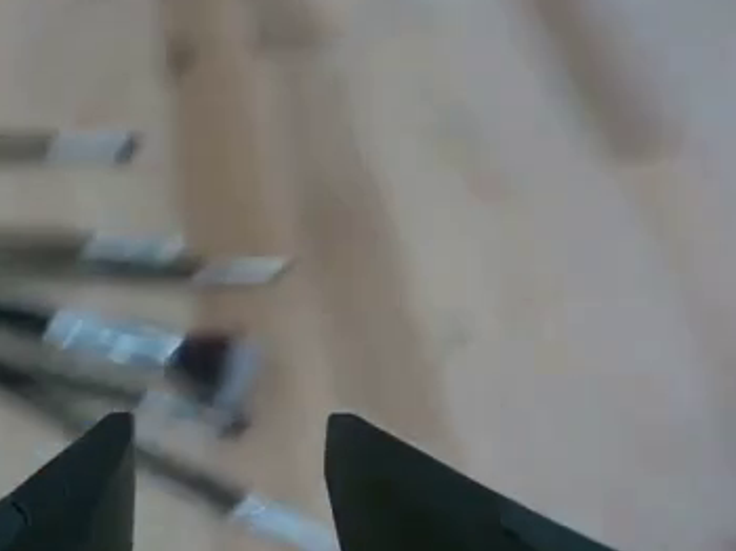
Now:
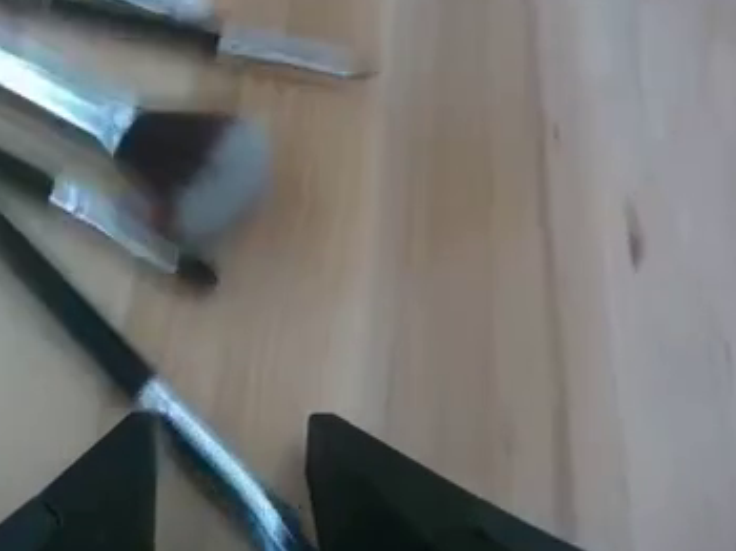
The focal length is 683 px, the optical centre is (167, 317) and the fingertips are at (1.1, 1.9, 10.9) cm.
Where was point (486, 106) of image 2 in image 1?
[357, 270]
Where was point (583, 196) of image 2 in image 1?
[425, 315]
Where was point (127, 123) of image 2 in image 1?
[179, 349]
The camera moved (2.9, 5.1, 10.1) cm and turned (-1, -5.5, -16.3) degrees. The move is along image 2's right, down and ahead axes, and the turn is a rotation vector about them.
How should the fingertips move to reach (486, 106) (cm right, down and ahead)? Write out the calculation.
Same point in image 1: (357, 270)
Lens distortion: small
With the camera's turn undone = (357, 270) rotated by (1, 5.5, 16.3) degrees = (437, 323)
Shift in y = 323 - 106 = 217 px
Pixels from centre = 323 - 317 = 6 px
Depth = (focal length * move down - pixels from centre * move ahead) / shift = (683 * 5.1 - 6 * 10.1) / 217 = (3483.3 - 60.6) / 217 = 3422.7 / 217 = 15.8 cm
Right of the camera = (x - centre x) * depth / focal length = (486 - 167) * 15.8 / 683 = 7.4 cm
Down from the camera = (y - centre y) * depth / focal length = (106 - 317) * 15.8 / 683 = -4.9 cm
Offset = (right, down, depth) - fingertips = (7.4, -4.9, 15.8) - (1.1, 1.9, 10.9) = (6.3, -6.8, 4.9) cm
Between the fingers? no
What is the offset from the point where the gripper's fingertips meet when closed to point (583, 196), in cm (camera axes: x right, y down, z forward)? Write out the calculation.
Same point in image 1: (425, 315)
Lens distortion: small
With the camera's turn undone = (425, 315) rotated by (1, 5.5, 16.3) degrees = (493, 388)
Shift in y = 388 - 196 = 192 px
Pixels from centre = 388 - 317 = 71 px
Depth = (focal length * move down - pixels from centre * move ahead) / shift = (683 * 5.1 - 71 * 10.1) / 192 = (3483.3 - 717.1) / 192 = 2766.2 / 192 = 14.4 cm
Right of the camera = (x - centre x) * depth / focal length = (583 - 167) * 14.4 / 683 = 8.8 cm
Down from the camera = (y - centre y) * depth / focal length = (196 - 317) * 14.4 / 683 = -2.6 cm
Offset = (right, down, depth) - fingertips = (8.8, -2.6, 14.4) - (1.1, 1.9, 10.9) = (7.7, -4.5, 3.5) cm
Between the fingers? no
